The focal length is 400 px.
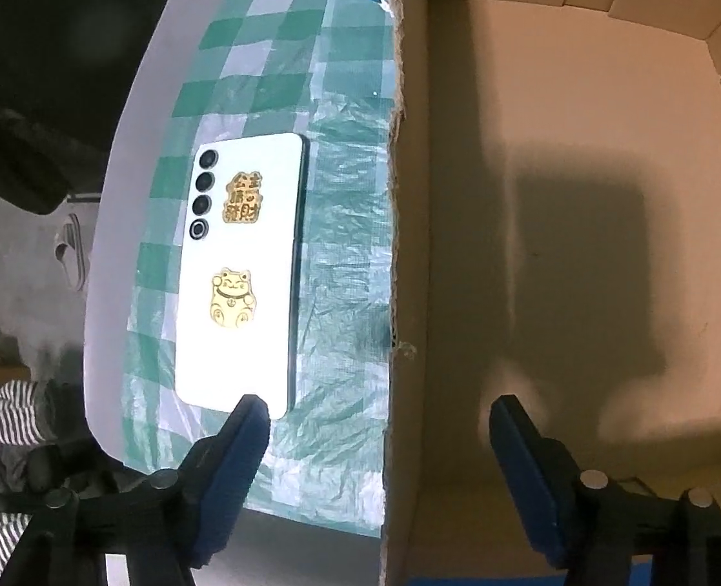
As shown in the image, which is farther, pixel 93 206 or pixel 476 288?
pixel 93 206

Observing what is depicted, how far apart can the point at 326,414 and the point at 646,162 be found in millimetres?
229

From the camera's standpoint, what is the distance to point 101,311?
0.784 feet

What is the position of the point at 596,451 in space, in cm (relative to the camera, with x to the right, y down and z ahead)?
(12.3, 8.4, 17.0)

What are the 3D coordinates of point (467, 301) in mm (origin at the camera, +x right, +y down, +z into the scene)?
(52, 4, 190)

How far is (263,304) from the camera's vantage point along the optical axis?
0.209 meters

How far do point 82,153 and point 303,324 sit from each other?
64.3 cm

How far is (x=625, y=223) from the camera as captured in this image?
175 millimetres

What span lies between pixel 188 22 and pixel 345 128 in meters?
0.187

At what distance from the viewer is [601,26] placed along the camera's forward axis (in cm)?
18.1

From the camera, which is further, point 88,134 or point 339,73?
point 88,134

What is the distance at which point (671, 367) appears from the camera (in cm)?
16.4

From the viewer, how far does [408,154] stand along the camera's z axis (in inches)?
4.19

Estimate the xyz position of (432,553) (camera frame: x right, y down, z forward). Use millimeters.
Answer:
(25, 95, 121)

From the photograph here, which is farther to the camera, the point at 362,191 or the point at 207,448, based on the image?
the point at 362,191

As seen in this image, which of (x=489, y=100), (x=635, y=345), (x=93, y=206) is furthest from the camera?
(x=93, y=206)

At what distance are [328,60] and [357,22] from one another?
3.6cm

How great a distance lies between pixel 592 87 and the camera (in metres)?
0.181

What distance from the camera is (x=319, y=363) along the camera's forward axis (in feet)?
0.672

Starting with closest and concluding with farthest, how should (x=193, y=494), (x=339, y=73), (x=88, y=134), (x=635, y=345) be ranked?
(x=193, y=494)
(x=635, y=345)
(x=339, y=73)
(x=88, y=134)

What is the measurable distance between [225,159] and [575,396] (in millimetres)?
236

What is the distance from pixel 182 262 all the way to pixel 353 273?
4.11 inches

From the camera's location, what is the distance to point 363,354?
0.201 metres
